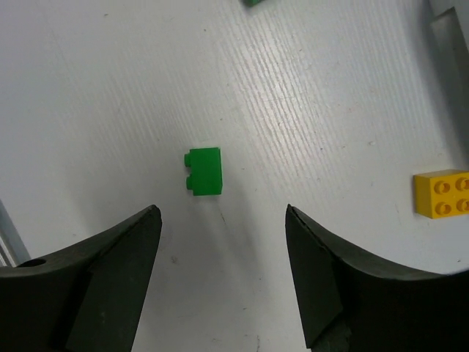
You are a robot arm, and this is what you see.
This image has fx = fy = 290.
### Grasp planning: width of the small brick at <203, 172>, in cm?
Around 2.2 centimeters

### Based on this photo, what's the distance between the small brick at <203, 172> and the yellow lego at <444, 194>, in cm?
Around 17.6 centimeters

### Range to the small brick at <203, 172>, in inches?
Around 7.6 inches

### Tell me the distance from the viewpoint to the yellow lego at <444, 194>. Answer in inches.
Around 8.2 inches

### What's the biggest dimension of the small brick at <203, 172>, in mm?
Around 31 millimeters

